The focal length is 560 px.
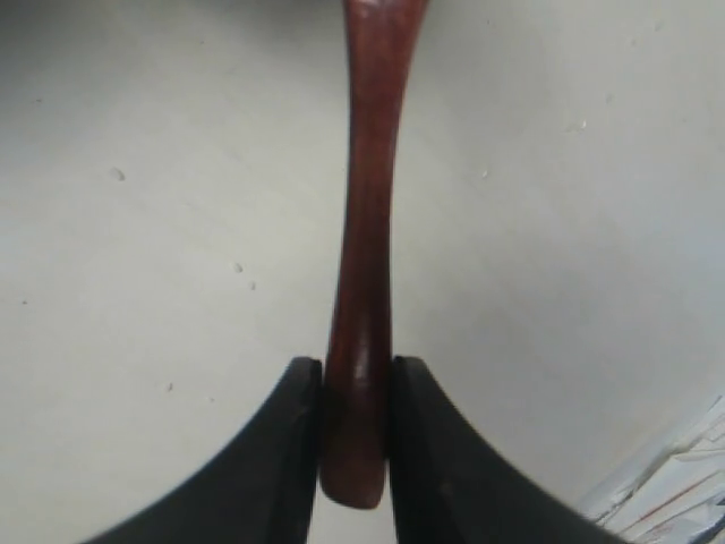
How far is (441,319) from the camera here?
0.280m

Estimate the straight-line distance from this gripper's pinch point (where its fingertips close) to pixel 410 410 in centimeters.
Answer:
2.9

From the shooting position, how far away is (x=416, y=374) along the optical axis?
10.7 cm

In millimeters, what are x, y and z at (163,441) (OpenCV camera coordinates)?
(-89, 87, 254)

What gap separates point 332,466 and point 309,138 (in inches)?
4.81

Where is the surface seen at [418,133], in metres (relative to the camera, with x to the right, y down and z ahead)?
(0.022, -0.045, 0.215)

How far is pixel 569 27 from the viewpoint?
0.706 feet

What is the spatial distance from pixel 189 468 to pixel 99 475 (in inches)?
1.57

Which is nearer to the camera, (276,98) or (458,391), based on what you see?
(276,98)

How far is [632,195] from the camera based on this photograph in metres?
0.282

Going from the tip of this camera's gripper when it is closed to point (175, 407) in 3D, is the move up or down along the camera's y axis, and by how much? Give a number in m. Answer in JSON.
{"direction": "down", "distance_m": 0.037}

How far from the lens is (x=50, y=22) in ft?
0.500

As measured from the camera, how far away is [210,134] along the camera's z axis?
0.186m

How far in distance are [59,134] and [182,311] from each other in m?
0.080

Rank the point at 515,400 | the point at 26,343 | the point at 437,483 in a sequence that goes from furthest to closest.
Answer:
the point at 515,400 → the point at 26,343 → the point at 437,483

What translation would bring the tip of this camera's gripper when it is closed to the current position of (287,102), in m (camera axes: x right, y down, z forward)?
(-0.025, -0.081, 0.069)

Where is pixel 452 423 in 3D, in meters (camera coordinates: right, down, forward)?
(0.014, 0.028, 0.089)

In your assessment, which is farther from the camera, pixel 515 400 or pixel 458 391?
pixel 515 400

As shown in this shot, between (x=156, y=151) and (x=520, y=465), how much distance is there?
33.2cm

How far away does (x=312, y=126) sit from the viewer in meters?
0.197

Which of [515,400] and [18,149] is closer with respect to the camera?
[18,149]

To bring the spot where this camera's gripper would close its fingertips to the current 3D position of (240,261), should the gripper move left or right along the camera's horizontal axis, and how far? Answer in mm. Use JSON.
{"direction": "left", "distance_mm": 46}

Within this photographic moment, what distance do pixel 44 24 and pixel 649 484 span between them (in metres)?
0.522

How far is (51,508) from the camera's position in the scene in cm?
24.8

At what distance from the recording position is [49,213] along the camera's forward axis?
0.180m

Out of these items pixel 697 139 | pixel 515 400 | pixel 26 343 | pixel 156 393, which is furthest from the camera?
pixel 515 400
